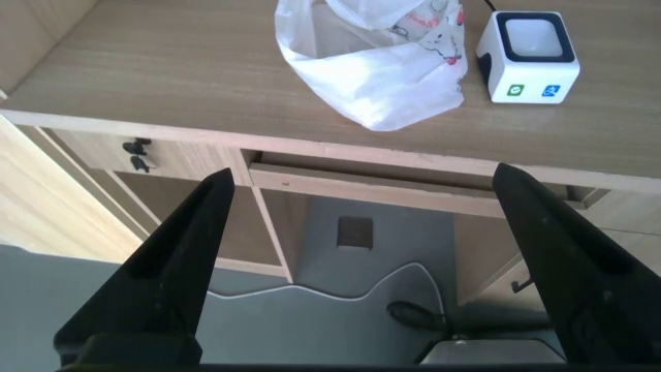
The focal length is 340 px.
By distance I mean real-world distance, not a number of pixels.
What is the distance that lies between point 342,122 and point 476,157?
0.545 feet

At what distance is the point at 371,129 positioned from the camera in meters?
0.414

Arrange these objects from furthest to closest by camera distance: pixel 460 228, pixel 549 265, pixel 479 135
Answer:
pixel 460 228, pixel 479 135, pixel 549 265

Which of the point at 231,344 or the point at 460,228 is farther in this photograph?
the point at 460,228

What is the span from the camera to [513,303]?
858 mm

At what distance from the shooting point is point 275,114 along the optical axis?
43.6 centimetres

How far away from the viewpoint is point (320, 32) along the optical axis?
0.485 m

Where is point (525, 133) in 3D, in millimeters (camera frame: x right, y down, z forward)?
(240, -77, 425)

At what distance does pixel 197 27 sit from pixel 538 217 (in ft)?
1.916

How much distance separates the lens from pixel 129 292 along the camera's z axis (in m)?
0.079

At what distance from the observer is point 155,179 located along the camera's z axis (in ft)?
2.364

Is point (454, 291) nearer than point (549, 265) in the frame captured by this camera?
No

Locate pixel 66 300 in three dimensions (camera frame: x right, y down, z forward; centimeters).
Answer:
(-78.3, 30.7, 100.0)

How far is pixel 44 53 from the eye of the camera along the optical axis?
19.50 inches

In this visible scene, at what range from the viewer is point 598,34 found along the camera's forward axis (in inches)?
21.48

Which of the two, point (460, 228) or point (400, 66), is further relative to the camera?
point (460, 228)

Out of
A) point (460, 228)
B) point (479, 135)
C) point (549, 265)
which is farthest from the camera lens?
point (460, 228)

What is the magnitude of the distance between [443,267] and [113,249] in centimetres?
91.3

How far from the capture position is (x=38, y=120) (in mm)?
447

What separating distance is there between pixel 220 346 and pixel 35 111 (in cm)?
72.2

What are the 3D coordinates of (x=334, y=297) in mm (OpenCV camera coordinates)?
(5, 297, 999)

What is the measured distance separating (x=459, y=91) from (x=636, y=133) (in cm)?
22.5

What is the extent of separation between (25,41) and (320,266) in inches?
32.31
